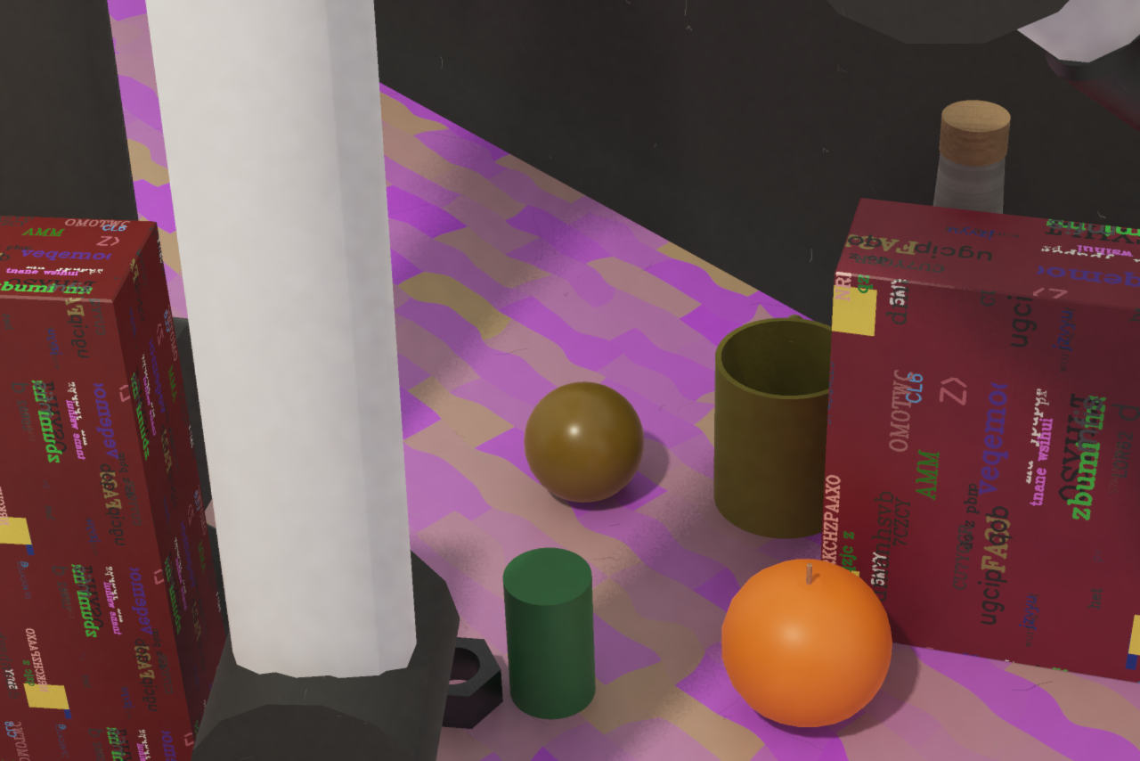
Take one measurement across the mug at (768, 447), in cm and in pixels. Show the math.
Physical span ≈ 11.0 cm
Edge pixels: (764, 536), (774, 318)
Span in the image = √((774 - 764)² + (536 - 318)²) = 218 px
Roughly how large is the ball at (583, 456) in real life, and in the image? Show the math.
Physical span ≈ 6.1 cm
Edge pixels: (583, 381), (583, 502)
Span in the image = 502 - 381 = 121 px
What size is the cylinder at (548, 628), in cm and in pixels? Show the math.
Physical span ≈ 7.8 cm
Edge pixels: (546, 548), (552, 718)
Span in the image = √((552 - 546)² + (718 - 548)²) = 170 px
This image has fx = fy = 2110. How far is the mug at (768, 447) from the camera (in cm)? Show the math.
Distance = focal length × physical span / span in the image = 2110 × 11.0 / 218 = 106.5 cm
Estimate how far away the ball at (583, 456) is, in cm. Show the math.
Distance = focal length × physical span / span in the image = 2110 × 6.1 / 121 = 106.4 cm
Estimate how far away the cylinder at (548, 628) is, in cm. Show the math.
Distance = focal length × physical span / span in the image = 2110 × 7.8 / 170 = 96.8 cm
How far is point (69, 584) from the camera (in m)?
0.798
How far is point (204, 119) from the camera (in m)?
0.617
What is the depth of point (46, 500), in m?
0.775
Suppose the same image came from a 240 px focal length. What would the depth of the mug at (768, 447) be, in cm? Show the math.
Distance = focal length × physical span / span in the image = 240 × 11.0 / 218 = 12.1 cm
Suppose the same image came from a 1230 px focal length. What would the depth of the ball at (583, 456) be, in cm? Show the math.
Distance = focal length × physical span / span in the image = 1230 × 6.1 / 121 = 62.0 cm
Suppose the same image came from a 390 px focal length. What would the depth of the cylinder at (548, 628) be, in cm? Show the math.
Distance = focal length × physical span / span in the image = 390 × 7.8 / 170 = 17.9 cm
